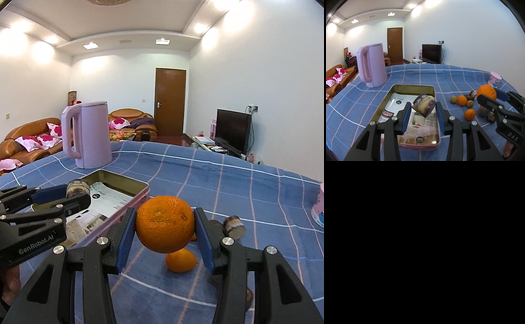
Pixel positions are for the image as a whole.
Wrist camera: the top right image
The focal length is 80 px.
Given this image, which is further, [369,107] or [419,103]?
[369,107]

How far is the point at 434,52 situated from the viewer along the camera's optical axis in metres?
1.654

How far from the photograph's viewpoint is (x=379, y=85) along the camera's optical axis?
1.124 ft

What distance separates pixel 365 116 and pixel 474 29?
1.586 m

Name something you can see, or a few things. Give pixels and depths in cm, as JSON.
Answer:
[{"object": "rectangular metal tin", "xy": [413, 86], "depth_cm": 26.9}, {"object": "brown-and-cream wrapped fruit", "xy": [424, 107], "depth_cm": 10.7}, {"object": "table", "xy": [363, 99], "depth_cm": 24.0}, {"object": "smooth pink kettle", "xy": [372, 65], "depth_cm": 28.5}]

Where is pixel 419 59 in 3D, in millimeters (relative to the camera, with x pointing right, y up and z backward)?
(-126, 784, -2264)

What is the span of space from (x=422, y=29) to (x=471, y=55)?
5.973 feet

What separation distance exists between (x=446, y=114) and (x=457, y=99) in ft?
0.592

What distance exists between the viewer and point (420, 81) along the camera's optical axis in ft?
1.280

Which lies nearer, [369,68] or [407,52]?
[369,68]

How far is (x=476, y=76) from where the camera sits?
1.374ft

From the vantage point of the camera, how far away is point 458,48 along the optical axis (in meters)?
1.229

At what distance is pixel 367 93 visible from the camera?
278mm

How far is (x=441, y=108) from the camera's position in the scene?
0.098 metres

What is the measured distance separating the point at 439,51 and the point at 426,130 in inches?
64.81

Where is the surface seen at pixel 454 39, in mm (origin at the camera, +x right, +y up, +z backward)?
(624, 913, -1242)

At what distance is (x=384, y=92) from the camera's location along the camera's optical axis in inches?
11.37

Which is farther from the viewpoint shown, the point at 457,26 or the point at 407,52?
the point at 407,52
